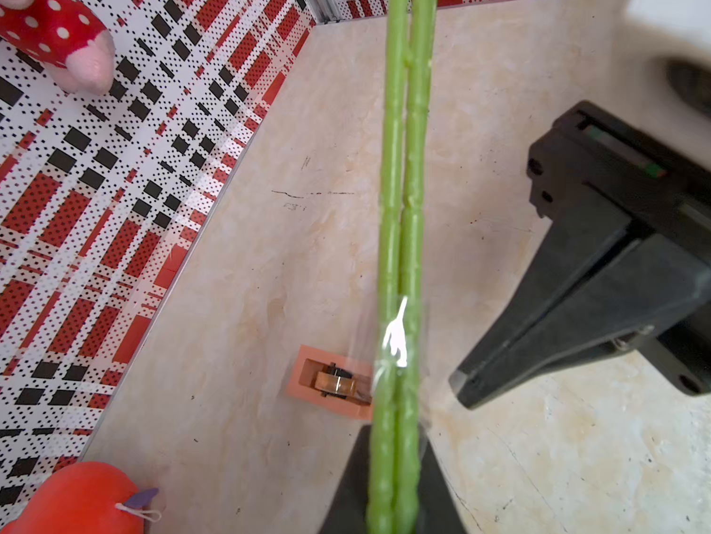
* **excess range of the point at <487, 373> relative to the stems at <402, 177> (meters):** 0.041
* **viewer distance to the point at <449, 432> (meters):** 0.284
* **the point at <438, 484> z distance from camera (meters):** 0.068
